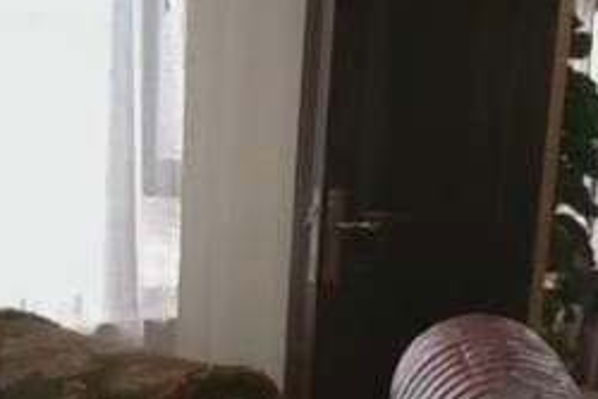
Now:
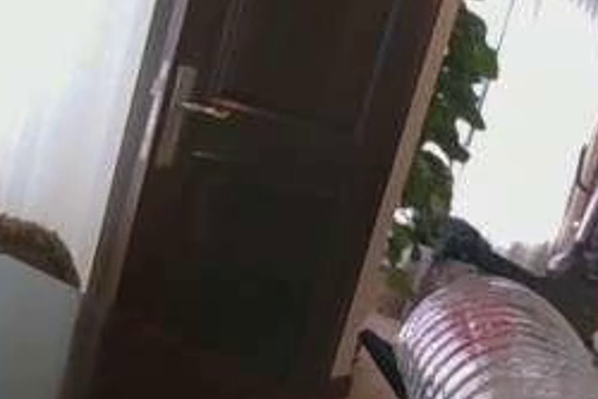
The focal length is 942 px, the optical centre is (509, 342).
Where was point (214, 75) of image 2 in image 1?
[360, 192]
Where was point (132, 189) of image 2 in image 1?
[307, 311]
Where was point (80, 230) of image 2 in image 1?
[271, 360]
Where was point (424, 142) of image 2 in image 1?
[557, 206]
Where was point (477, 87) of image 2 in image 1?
[595, 141]
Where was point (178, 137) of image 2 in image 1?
[338, 255]
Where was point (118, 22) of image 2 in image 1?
[266, 163]
